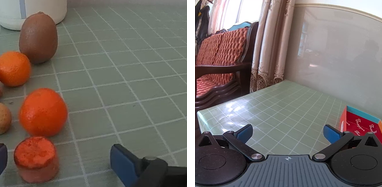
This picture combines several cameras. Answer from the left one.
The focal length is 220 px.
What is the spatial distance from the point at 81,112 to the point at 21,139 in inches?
2.36

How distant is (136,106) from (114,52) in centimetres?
10.6

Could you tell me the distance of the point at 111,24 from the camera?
1.212 ft

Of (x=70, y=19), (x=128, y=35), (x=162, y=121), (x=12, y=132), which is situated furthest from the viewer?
(x=70, y=19)

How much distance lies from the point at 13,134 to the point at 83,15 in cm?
29.4

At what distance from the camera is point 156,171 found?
8.3 centimetres

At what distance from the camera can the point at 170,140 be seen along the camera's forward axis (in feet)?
0.601

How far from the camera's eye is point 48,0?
0.325 m

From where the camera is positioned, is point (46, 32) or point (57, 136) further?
point (46, 32)

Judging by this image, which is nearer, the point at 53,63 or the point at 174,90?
the point at 174,90

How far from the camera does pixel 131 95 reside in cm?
22.8

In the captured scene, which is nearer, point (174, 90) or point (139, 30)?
point (174, 90)

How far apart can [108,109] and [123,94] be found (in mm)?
30

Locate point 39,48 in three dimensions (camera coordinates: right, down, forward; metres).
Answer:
(-0.059, -0.051, 0.242)

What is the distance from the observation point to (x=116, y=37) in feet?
1.096

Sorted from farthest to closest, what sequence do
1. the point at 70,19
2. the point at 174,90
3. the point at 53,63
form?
the point at 70,19
the point at 53,63
the point at 174,90

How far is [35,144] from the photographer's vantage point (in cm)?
14.5

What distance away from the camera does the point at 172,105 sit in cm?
21.9

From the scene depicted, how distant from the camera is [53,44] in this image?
0.252 meters

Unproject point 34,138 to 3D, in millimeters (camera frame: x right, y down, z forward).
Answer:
(-41, 32, 150)

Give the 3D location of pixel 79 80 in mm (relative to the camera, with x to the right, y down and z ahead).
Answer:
(-15, -14, 243)

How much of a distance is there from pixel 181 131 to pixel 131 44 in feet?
0.544

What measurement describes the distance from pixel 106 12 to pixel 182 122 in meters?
0.289
